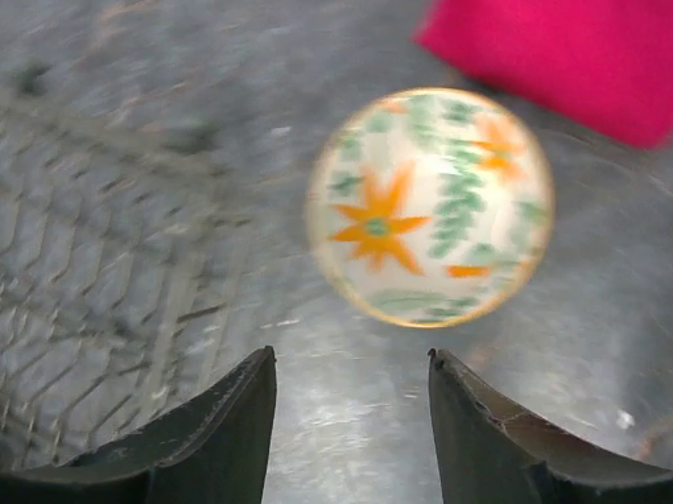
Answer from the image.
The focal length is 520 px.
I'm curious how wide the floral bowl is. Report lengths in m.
Around 0.128 m

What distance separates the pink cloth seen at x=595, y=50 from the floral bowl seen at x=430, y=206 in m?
Around 0.118 m

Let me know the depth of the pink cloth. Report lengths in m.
Around 0.267 m

